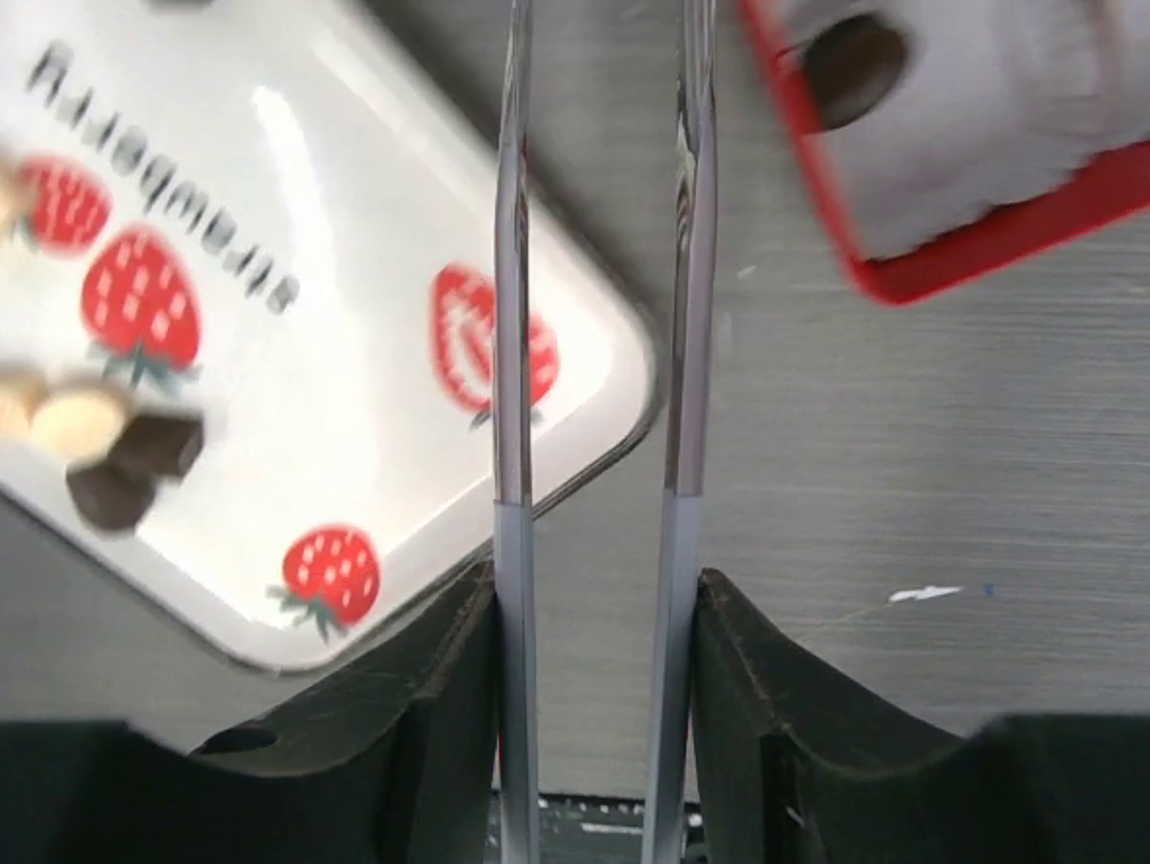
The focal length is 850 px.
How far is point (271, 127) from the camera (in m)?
0.28
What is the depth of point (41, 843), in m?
0.03
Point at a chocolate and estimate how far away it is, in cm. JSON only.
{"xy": [112, 496], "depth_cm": 34.3}
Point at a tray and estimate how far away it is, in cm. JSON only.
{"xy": [244, 147], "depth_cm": 28.5}
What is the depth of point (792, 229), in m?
0.29
